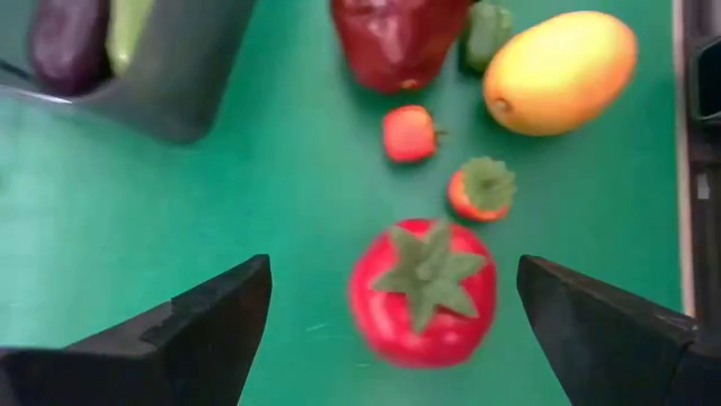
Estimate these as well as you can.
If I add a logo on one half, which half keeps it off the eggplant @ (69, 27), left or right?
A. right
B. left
A
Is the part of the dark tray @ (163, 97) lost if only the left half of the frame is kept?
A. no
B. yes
A
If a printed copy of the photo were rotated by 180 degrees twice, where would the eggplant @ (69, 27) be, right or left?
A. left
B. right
A
